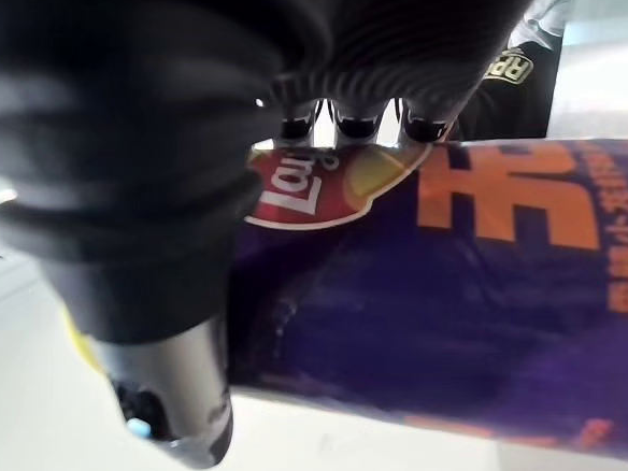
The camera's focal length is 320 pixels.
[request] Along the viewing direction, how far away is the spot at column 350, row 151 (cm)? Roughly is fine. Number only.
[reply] 11
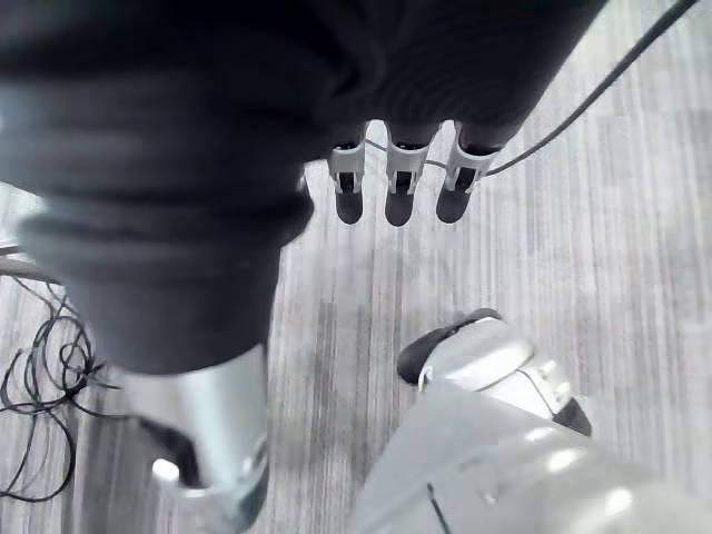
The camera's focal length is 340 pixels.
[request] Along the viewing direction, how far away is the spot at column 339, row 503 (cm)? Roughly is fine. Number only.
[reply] 57
